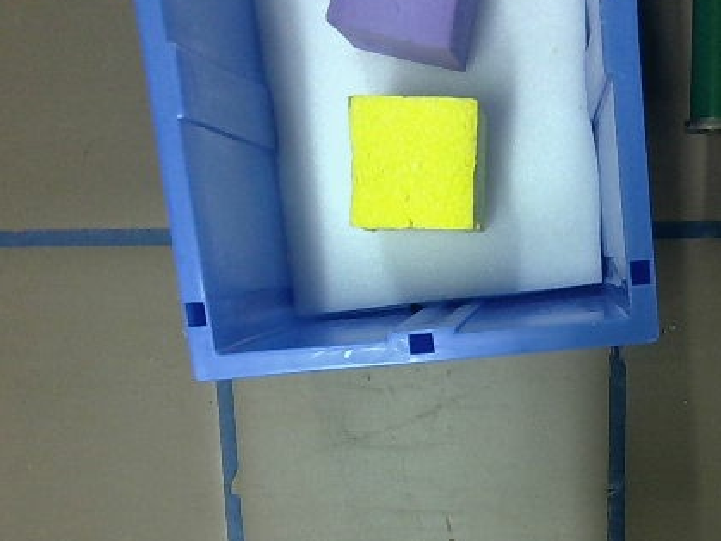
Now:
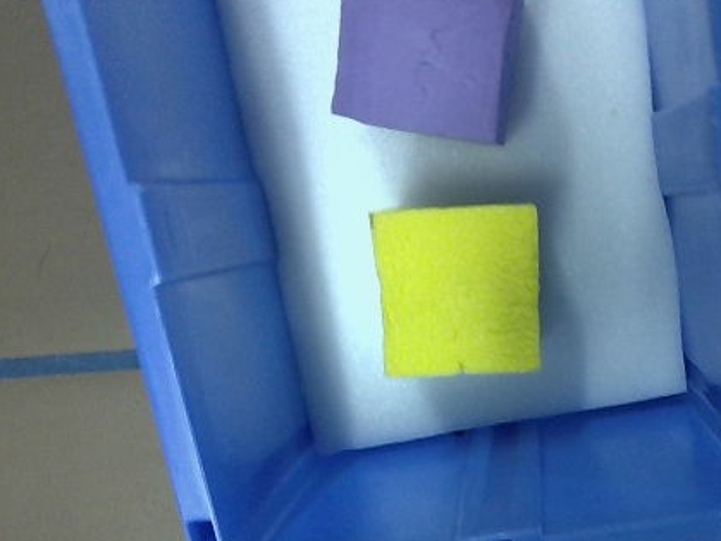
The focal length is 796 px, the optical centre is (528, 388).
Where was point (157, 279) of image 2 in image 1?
[181, 114]
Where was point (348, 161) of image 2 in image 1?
[337, 69]
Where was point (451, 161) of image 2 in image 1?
[418, 75]
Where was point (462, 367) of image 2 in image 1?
[411, 222]
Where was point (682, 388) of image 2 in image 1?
[598, 279]
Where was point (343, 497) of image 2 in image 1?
[311, 330]
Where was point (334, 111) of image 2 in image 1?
[328, 20]
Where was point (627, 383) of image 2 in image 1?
[549, 265]
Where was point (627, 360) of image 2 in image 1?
[550, 246]
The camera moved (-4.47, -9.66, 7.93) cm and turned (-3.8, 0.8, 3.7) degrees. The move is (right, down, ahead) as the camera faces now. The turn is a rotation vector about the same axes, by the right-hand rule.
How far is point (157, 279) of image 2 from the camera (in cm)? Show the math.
Match in image 1: (181, 114)
Lens distortion: small
With the camera's turn undone = (181, 114) rotated by (3.8, -0.8, -3.7) degrees = (140, 76)
Parallax in y = 76 - 279 = -203 px
Pixels from centre = 76 - 388 = -312 px
Depth = (focal length · move down - pixels from centre · move ahead) / parallax = (796 · (-9.66) - (-312) · 7.93) / (-203) = (-7689.36 - (-2474.16)) / (-203) = -5215.2 / (-203) = 25.7 cm
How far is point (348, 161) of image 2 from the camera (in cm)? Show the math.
Match in image 1: (337, 69)
Lens distortion: small
With the camera's turn undone = (337, 69) rotated by (3.8, -0.8, -3.7) degrees = (297, 19)
Parallax in y = 19 - 161 = -142 px
Pixels from centre = 19 - 388 = -369 px
Depth = (focal length · move down - pixels from centre · move ahead) / parallax = (796 · (-9.66) - (-369) · 7.93) / (-142) = (-7689.36 - (-2926.17)) / (-142) = -4763.19 / (-142) = 33.5 cm
